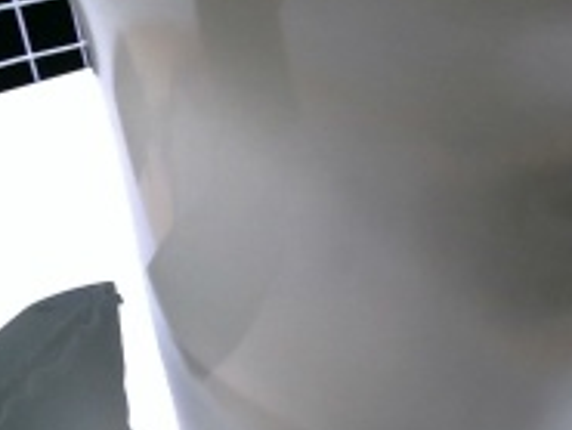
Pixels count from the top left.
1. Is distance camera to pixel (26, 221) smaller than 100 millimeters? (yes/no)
no
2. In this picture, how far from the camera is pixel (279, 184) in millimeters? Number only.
69
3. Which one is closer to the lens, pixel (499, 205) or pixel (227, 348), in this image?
pixel (499, 205)
